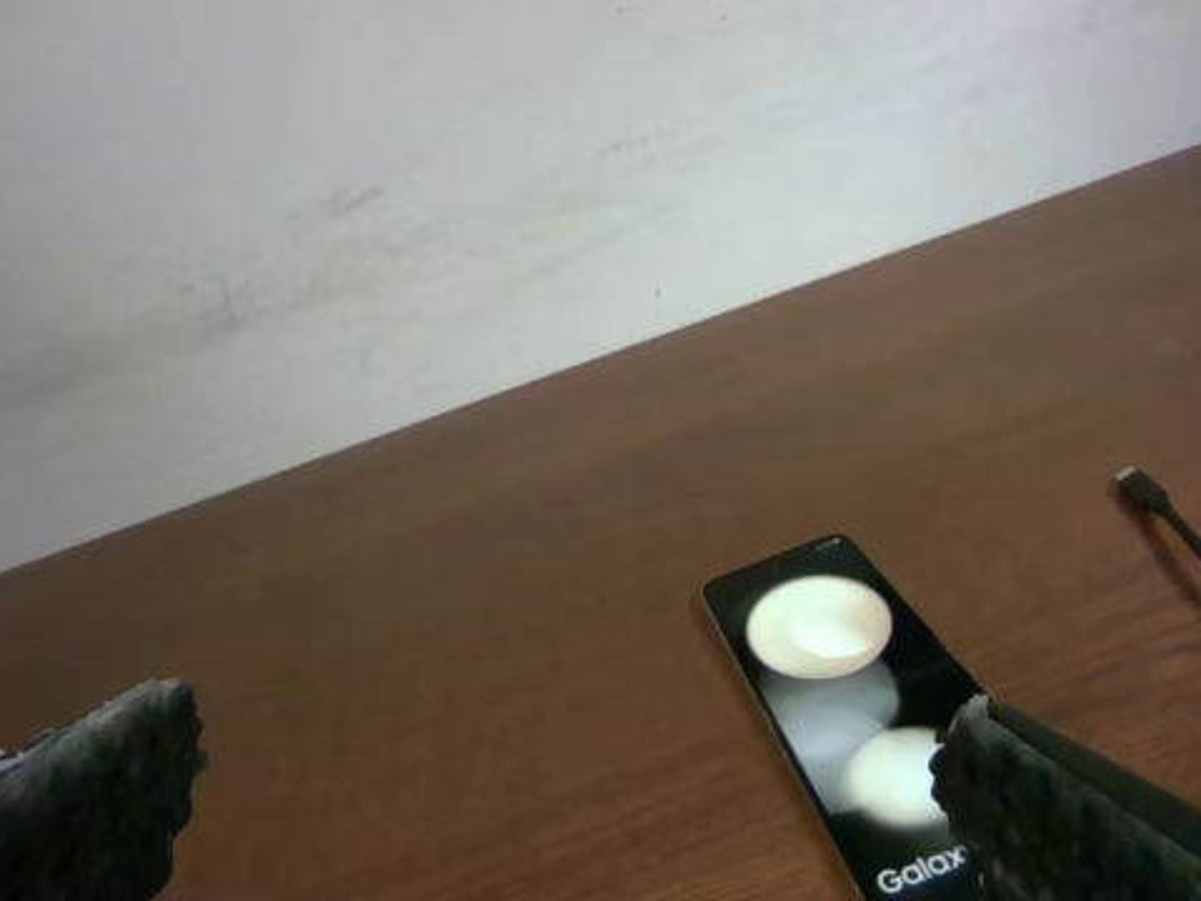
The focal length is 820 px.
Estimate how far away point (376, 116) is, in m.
0.532
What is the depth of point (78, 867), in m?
0.075
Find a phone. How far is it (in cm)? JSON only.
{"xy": [861, 684], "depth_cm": 29.8}
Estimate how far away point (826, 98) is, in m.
0.573
